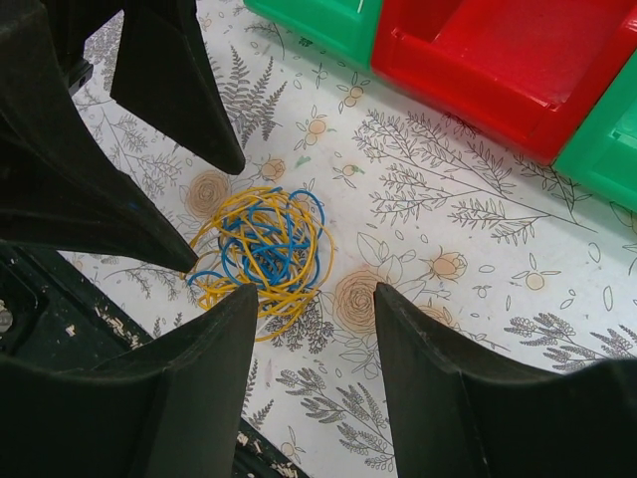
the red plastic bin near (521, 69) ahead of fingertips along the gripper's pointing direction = 155 millimeters
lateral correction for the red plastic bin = 125 millimeters to the right
